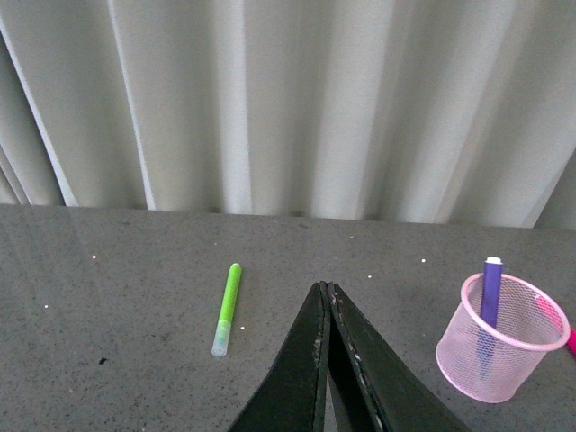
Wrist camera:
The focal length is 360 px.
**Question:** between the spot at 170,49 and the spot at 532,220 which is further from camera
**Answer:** The spot at 532,220.

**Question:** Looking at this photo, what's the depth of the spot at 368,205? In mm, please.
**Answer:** 617 mm.

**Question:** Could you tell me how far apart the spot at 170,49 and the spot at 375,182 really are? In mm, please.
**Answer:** 362 mm.

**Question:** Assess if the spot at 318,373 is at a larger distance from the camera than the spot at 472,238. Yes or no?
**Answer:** No.

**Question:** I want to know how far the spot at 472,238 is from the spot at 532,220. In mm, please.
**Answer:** 127 mm.

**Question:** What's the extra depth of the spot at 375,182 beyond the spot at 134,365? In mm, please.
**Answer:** 229 mm.

